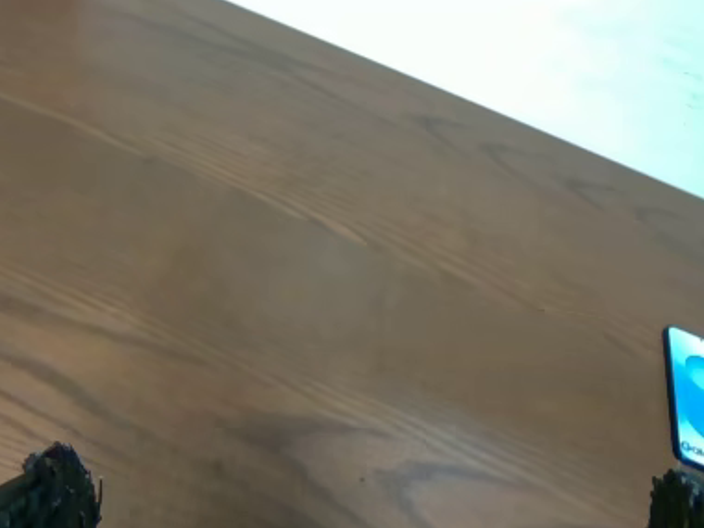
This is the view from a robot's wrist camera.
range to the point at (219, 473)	14.9 in.
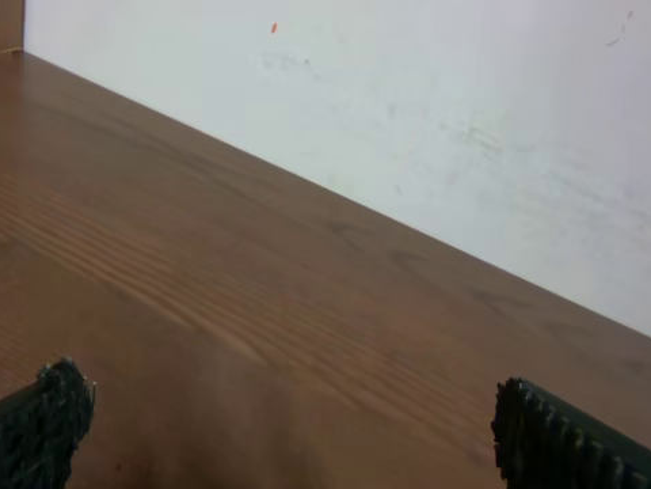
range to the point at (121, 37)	22.0 in.
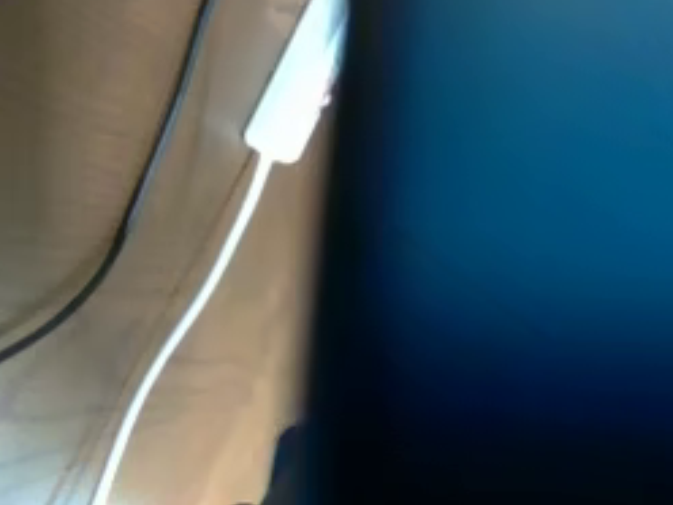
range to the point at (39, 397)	16.9 in.
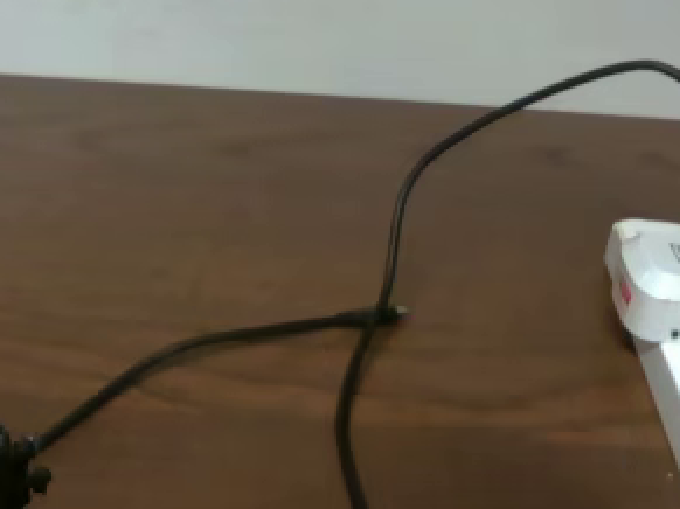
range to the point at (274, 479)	12.0 in.
